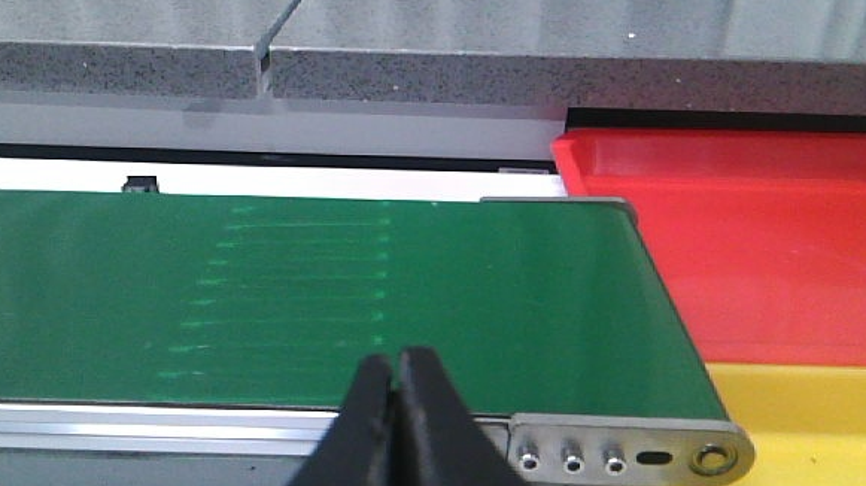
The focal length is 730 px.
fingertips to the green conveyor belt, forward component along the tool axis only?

17.8 cm more.

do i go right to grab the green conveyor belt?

No

